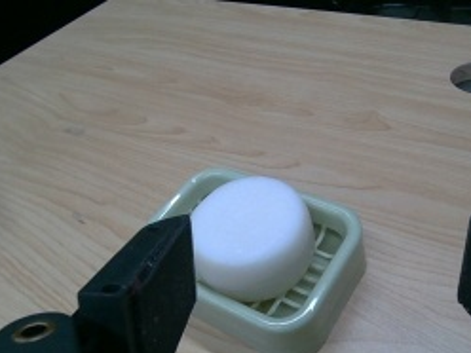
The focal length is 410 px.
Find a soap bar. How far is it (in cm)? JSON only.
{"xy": [253, 236], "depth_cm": 20.3}
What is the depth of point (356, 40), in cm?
41.6
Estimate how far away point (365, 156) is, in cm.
30.4
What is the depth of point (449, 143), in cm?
29.9
